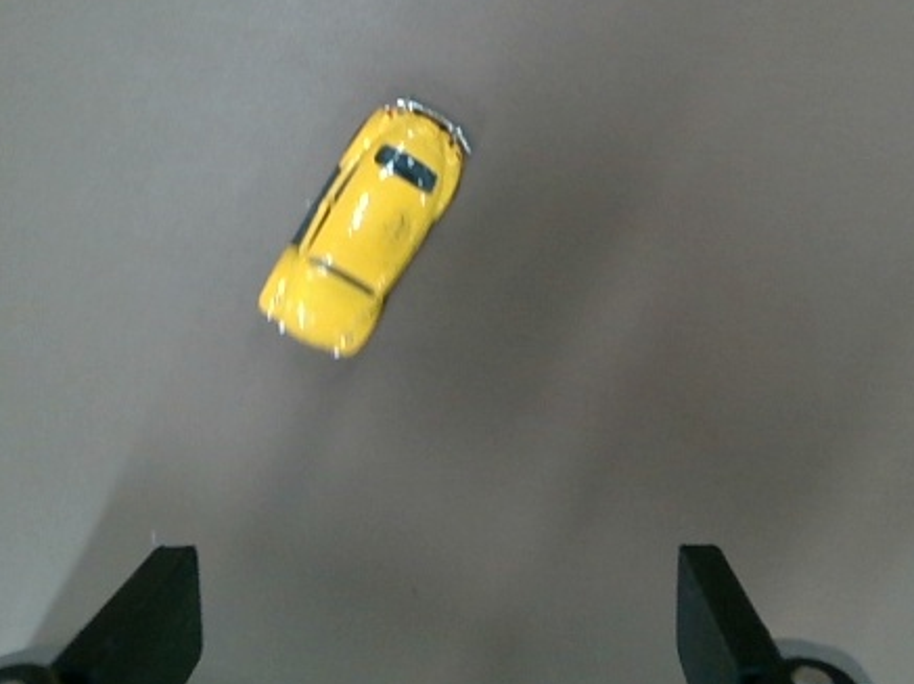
Q1. Work out how much the end effector should move sideways and vertically to point at the car. Give it in centimetres. Positive means right and up.
A1. -4.0, 5.7

Q2. What's the approach distance from the fingertips to the car in centimetres?
A2. 15.9

